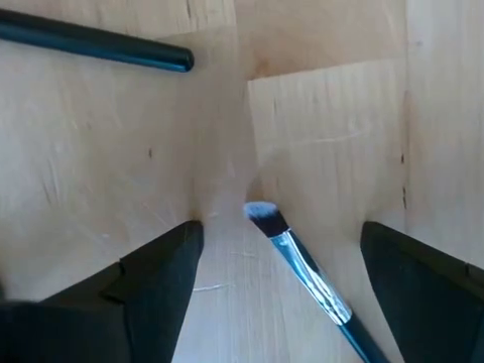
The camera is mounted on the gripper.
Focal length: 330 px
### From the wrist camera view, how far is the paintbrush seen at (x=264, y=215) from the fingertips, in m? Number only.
0.011

